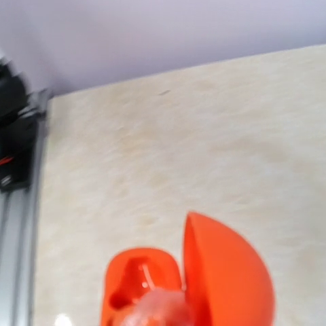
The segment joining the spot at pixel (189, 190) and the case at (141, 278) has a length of 35.7 centimetres.
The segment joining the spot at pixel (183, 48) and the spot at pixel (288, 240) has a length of 51.3 centimetres.
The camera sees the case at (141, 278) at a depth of 9.1 centimetres.
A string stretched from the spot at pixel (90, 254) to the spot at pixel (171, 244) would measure 9.5 centimetres.
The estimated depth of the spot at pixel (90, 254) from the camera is 38.4 centimetres.
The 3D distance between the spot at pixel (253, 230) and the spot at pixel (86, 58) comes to 51.3 centimetres.
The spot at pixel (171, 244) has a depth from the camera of 38.5 centimetres.
